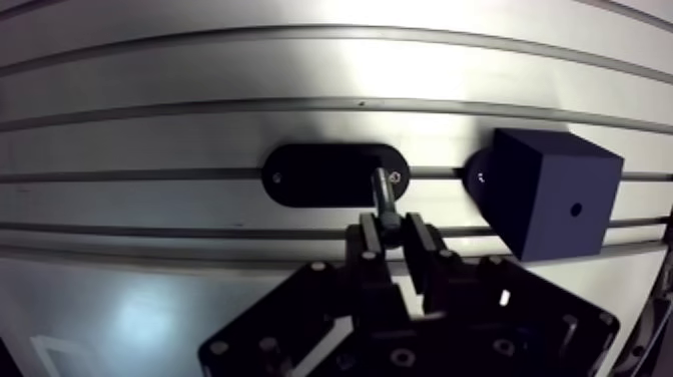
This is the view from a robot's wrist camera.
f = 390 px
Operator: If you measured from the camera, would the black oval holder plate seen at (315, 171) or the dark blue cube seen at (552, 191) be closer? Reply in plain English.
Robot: The dark blue cube, I think.
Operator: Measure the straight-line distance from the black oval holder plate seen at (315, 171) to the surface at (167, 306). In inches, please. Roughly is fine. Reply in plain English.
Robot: Best guess: 7 inches.
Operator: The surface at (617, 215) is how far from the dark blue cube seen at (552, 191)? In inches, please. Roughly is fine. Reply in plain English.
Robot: Estimated: 7 inches.
